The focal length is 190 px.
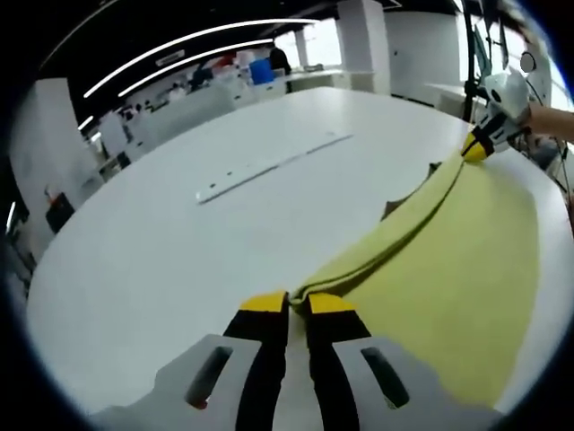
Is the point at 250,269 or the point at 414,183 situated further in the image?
the point at 414,183

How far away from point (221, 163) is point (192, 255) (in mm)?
197

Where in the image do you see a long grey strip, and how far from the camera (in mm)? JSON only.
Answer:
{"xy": [273, 167], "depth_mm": 278}

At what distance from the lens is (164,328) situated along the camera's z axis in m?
0.125

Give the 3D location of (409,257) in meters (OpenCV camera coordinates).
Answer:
(0.098, 0.038, 0.138)

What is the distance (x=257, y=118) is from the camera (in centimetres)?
50.8

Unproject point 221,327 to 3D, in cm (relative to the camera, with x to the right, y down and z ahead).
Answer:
(-5.9, 9.2, 12.5)

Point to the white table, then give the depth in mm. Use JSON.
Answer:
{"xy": [179, 242], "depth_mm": 199}

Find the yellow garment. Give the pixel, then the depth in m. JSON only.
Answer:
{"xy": [448, 269], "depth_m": 0.120}

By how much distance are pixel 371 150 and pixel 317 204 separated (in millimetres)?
149

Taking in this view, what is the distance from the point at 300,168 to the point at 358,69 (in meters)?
4.213

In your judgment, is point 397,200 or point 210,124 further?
point 210,124

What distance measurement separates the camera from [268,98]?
1.921 meters

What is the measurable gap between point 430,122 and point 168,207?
60.2 centimetres

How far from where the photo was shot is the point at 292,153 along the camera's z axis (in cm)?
30.1

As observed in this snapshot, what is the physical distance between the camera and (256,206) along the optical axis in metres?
0.222

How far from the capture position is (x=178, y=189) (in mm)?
293

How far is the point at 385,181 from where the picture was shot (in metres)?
0.216

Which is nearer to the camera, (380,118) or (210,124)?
(380,118)

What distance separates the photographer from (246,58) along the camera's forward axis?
13.376 feet
